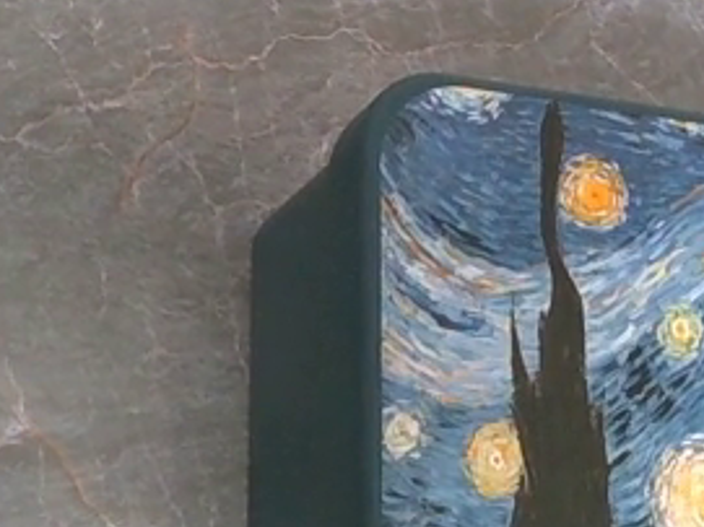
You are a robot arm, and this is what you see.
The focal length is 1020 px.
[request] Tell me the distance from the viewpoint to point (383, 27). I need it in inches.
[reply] 9.8 inches
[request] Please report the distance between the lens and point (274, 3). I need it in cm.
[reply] 24.0 centimetres
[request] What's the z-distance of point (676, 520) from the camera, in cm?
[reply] 16.2 centimetres
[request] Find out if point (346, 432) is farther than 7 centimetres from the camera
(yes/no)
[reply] Yes
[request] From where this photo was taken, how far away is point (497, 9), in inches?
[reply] 10.3 inches
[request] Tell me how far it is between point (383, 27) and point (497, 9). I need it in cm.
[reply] 3.3 centimetres
